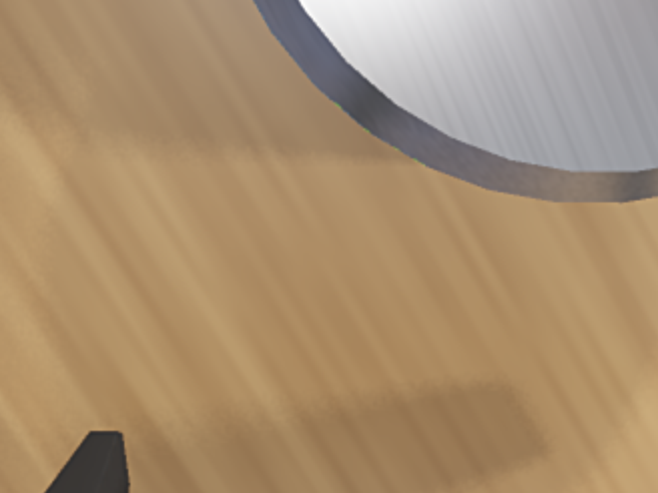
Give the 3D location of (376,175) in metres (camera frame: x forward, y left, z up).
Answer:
(0.146, -0.006, 0.010)

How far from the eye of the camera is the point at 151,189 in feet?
0.473

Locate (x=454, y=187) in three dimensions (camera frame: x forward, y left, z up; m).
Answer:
(0.147, -0.017, 0.008)

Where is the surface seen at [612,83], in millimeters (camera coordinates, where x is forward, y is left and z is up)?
(110, -29, 17)

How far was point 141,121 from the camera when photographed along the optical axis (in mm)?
142

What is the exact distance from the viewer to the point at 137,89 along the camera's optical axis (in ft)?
0.464

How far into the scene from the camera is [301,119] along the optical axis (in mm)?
144

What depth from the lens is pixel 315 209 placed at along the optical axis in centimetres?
14.6

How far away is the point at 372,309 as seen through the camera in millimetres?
149

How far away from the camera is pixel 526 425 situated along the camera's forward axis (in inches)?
6.07

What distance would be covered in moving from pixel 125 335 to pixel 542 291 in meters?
0.059

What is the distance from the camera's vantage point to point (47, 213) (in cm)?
14.4

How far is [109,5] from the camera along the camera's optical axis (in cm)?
13.9
